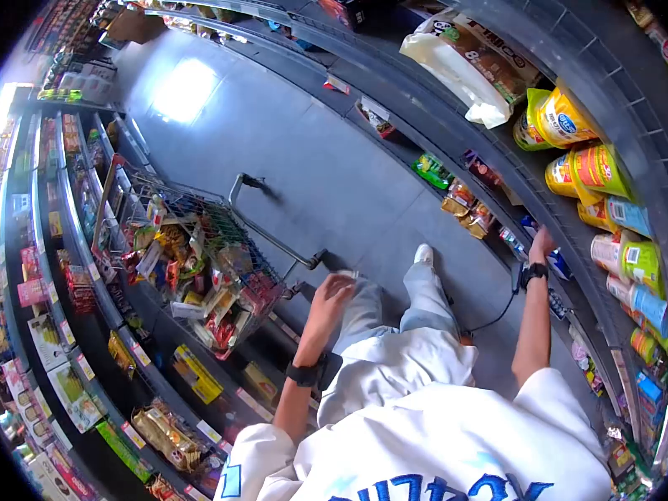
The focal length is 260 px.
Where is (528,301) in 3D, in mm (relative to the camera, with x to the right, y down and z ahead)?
(379, 99, 386)

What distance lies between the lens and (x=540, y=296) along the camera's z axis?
1.192 feet

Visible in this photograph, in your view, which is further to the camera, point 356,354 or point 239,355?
point 239,355

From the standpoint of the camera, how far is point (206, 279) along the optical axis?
2.557 feet

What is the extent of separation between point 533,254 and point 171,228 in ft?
3.367

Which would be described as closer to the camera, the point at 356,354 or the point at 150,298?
the point at 356,354

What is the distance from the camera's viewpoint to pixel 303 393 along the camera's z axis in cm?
37.1

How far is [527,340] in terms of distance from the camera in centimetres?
33.7

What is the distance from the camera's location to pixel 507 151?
34.1cm

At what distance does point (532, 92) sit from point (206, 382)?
1323 millimetres

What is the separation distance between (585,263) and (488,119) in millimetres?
369

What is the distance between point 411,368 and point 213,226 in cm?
78.7

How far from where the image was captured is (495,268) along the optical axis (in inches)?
39.44

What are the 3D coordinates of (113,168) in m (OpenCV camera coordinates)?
(-1.632, -0.605, 1.277)

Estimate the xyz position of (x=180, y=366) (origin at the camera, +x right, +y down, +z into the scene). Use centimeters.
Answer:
(-68.4, 50.5, 89.0)

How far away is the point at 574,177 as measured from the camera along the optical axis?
0.795 ft

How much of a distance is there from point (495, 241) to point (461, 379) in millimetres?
835

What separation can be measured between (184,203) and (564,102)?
1.034 metres

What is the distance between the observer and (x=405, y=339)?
43.7cm

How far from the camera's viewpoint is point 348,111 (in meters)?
1.090
